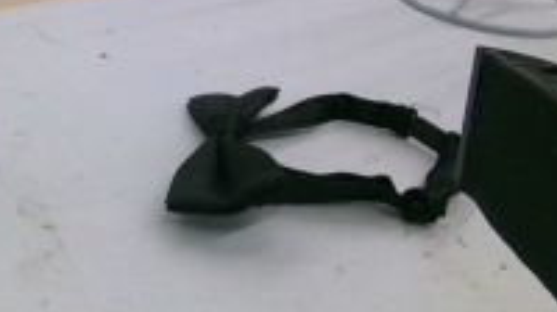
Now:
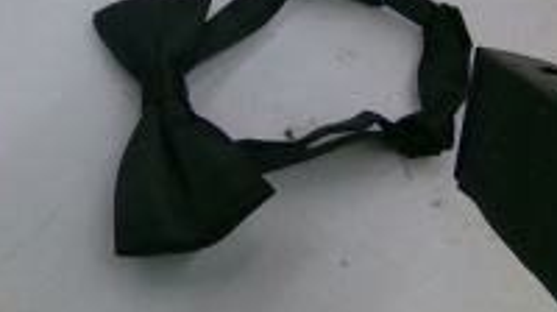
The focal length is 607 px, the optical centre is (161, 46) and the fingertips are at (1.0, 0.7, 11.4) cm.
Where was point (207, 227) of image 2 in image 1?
[237, 198]
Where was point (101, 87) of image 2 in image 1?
[181, 139]
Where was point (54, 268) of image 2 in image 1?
[116, 219]
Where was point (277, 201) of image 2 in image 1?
[295, 223]
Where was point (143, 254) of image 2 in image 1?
[186, 212]
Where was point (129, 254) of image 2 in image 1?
[175, 210]
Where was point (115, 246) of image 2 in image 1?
[165, 206]
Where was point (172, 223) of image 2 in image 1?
[211, 192]
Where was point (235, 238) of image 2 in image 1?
[256, 232]
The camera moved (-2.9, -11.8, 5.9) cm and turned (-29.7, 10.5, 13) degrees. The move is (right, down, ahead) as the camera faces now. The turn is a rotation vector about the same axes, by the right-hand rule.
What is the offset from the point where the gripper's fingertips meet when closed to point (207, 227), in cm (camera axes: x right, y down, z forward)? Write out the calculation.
In image 1: (237, 198)
Lens distortion: small
Corrected for the turn = (237, 198) rotated by (29.7, -10.5, -13) degrees = (120, -130)
Shift in y = -130 - 227 = -357 px
Pixels from centre = -130 - 46 = -176 px
Depth = (focal length · move down - pixels from centre · move ahead) / shift = (607 · (-11.8) - (-176) · 5.9) / (-357) = (-7162.6 - (-1038.4)) / (-357) = -6124.2 / (-357) = 17.2 cm
Right of the camera = (x - centre x) · depth / focal length = (207 - 161) · 17.2 / 607 = 1.3 cm
Down from the camera = (y - centre y) · depth / focal length = (227 - 46) · 17.2 / 607 = 5.1 cm
From the fingertips = (right, down, depth) - fingertips = (1.3, 5.1, 17.2) - (1.0, 0.7, 11.4) = (0.3, 4.4, 5.8) cm
Would closing now pinch that exact spot? no
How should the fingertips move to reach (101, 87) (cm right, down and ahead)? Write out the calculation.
In image 1: (181, 139)
Lens distortion: small
Corrected for the turn = (181, 139) rotated by (29.7, -10.5, -13) degrees = (49, -179)
Shift in y = -179 - 87 = -266 px
Pixels from centre = -179 - 46 = -225 px
Depth = (focal length · move down - pixels from centre · move ahead) / shift = (607 · (-11.8) - (-225) · 5.9) / (-266) = (-7162.6 - (-1327.5)) / (-266) = -5835.1 / (-266) = 21.9 cm
Right of the camera = (x - centre x) · depth / focal length = (101 - 161) · 21.9 / 607 = -2.2 cm
Down from the camera = (y - centre y) · depth / focal length = (87 - 46) · 21.9 / 607 = 1.5 cm
From the fingertips = (right, down, depth) - fingertips = (-2.2, 1.5, 21.9) - (1.0, 0.7, 11.4) = (-3.2, 0.8, 10.5) cm
Would closing now pinch that exact spot? no
